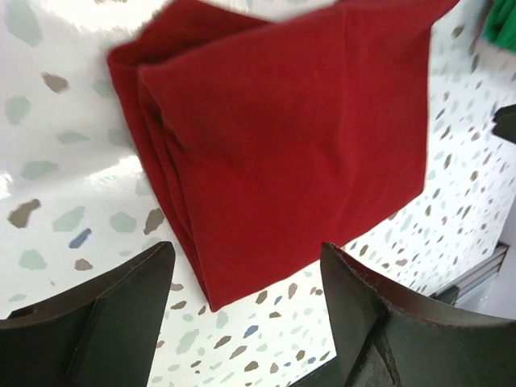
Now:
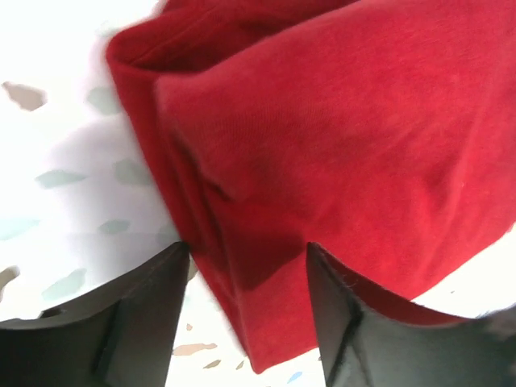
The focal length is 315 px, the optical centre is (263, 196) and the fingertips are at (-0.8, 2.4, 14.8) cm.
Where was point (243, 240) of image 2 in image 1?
[195, 185]
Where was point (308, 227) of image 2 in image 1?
[240, 177]
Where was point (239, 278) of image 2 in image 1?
[194, 220]
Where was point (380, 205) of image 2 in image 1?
[291, 164]
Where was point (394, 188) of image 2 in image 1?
[298, 150]
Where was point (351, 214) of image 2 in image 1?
[270, 168]
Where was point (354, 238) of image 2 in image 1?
[277, 189]
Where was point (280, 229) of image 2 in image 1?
[221, 179]
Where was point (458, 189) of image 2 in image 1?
[348, 156]
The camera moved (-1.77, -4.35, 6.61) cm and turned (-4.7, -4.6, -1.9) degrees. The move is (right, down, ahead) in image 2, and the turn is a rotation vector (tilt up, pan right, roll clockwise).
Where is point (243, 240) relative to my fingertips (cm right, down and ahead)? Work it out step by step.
Match in image 1: (195, 185)
Lens distortion: small
With the camera's turn undone = (195, 185) rotated by (4.7, 4.6, 1.9) degrees = (222, 157)
Shift in y = 157 - 240 = -83 px
Pixels from centre = 157 - 196 = -39 px
Depth = (focal length · move down - pixels from centre · move ahead) / shift = (315 · (-4.35) - (-39) · 6.61) / (-83) = (-1370.25 - (-257.79)) / (-83) = -1112.46 / (-83) = 13.4 cm
Right of the camera = (x - centre x) · depth / focal length = (243 - 263) · 13.4 / 315 = -0.9 cm
Down from the camera = (y - centre y) · depth / focal length = (240 - 196) · 13.4 / 315 = 1.9 cm
Offset = (right, down, depth) - fingertips = (-0.9, 1.9, 13.4) - (-0.8, 2.4, 14.8) = (-0.1, -0.5, -1.4) cm
Is that point where the fingertips would close? maybe
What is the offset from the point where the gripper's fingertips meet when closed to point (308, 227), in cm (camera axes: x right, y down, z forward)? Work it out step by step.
Match in image 1: (240, 177)
Lens distortion: small
With the camera's turn undone = (240, 177) rotated by (4.7, 4.6, 1.9) degrees = (266, 151)
Shift in y = 151 - 227 = -76 px
Pixels from centre = 151 - 196 = -45 px
Depth = (focal length · move down - pixels from centre · move ahead) / shift = (315 · (-4.35) - (-45) · 6.61) / (-76) = (-1370.25 - (-297.45)) / (-76) = -1072.8 / (-76) = 14.1 cm
Right of the camera = (x - centre x) · depth / focal length = (308 - 263) · 14.1 / 315 = 2.0 cm
Down from the camera = (y - centre y) · depth / focal length = (227 - 196) · 14.1 / 315 = 1.4 cm
Offset = (right, down, depth) - fingertips = (2.0, 1.4, 14.1) - (-0.8, 2.4, 14.8) = (2.8, -1.0, -0.7) cm
Is that point where the fingertips would close? maybe
